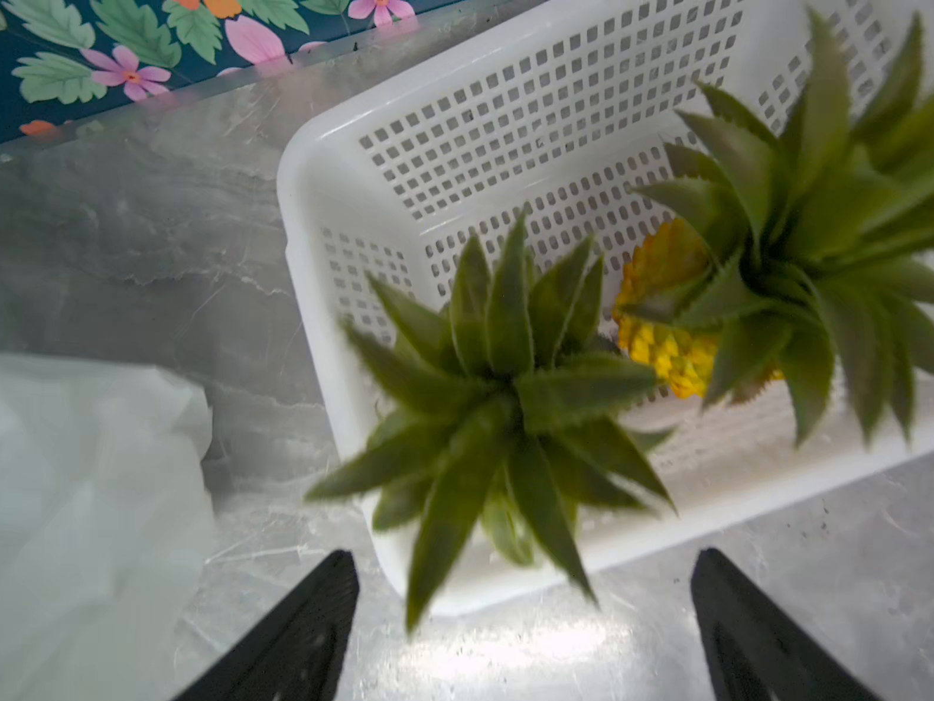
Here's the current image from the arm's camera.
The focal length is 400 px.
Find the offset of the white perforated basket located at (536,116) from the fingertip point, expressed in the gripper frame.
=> Right by 0.013 m, up by 0.096 m, forward by 0.234 m.
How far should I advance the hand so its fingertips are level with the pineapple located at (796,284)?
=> 0.051 m.
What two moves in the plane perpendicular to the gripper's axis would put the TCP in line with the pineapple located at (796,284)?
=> Right by 0.082 m, up by 0.050 m.
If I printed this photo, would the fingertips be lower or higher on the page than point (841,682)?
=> Higher.
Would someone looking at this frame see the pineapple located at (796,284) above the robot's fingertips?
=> Yes.
